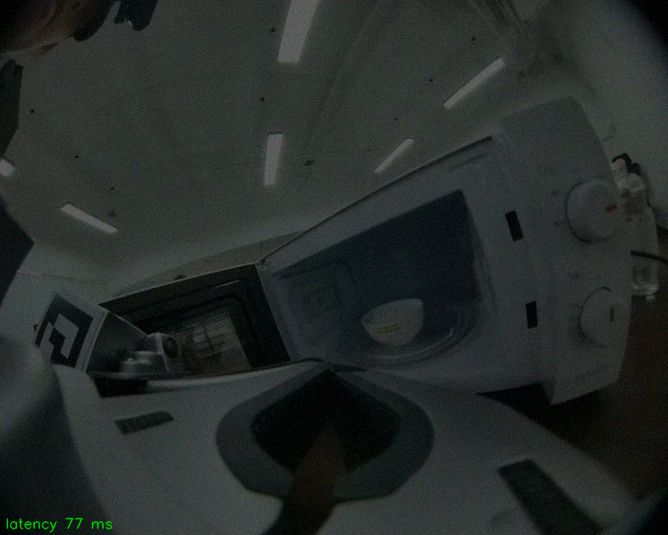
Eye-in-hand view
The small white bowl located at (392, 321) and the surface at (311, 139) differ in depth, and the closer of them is the small white bowl located at (392, 321).
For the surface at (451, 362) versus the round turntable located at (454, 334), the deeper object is the round turntable located at (454, 334).
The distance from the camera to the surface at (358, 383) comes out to 9 cm.
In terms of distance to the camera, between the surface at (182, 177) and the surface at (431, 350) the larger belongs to the surface at (182, 177).
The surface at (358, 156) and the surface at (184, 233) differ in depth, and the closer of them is the surface at (184, 233).
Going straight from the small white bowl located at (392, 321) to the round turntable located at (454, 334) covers 9 cm.
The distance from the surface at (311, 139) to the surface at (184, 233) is 323 cm.
